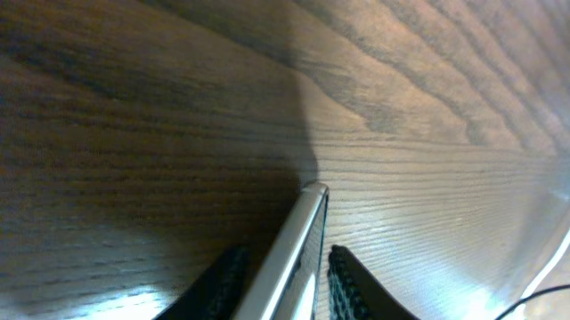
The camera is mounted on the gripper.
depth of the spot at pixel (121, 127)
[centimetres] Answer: 6.2
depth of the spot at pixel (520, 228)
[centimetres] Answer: 31.0
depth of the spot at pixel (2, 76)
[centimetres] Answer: 4.9
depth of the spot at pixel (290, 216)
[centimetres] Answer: 8.2
